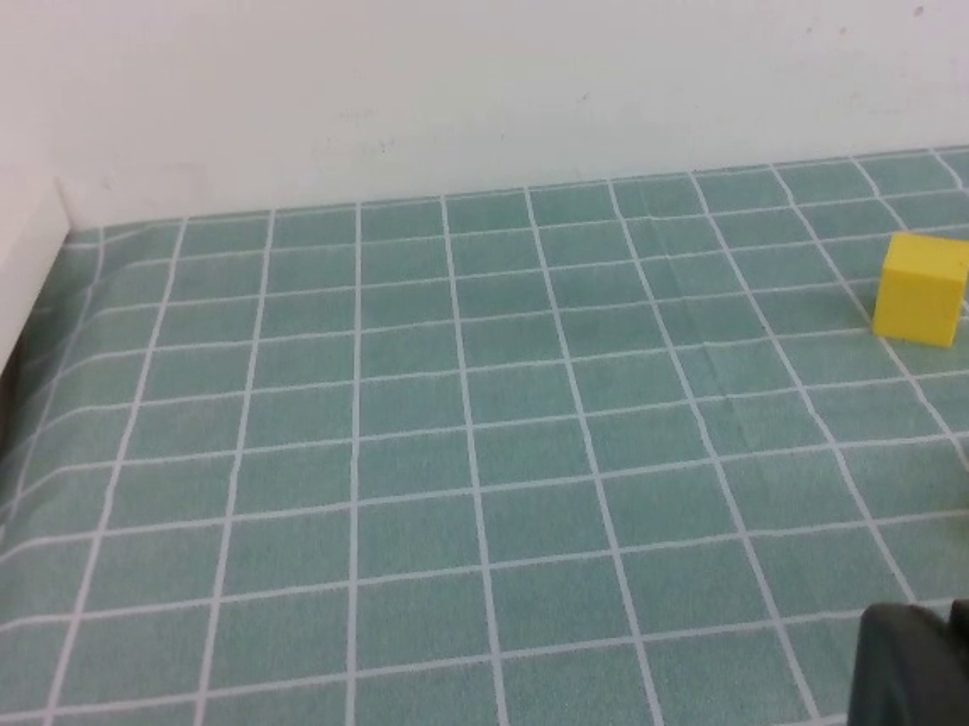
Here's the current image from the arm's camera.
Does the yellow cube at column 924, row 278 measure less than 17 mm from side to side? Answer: no
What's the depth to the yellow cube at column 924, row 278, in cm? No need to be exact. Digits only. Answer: 47
